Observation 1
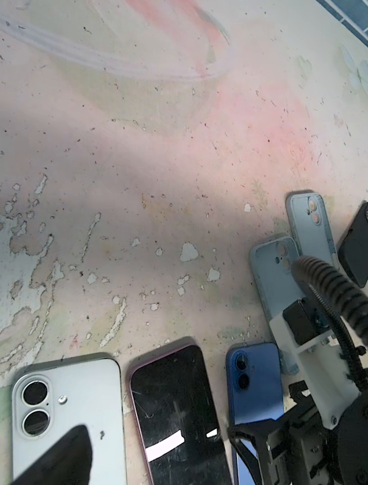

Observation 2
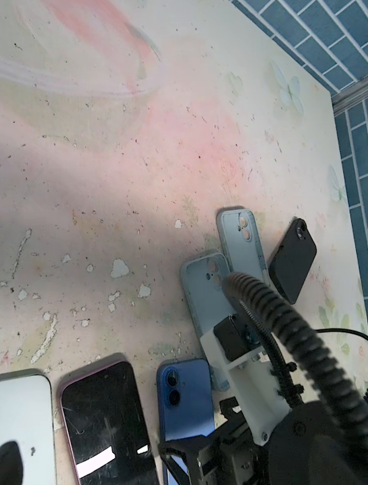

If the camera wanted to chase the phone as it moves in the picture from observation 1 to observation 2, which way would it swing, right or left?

Left

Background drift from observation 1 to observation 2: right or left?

Left

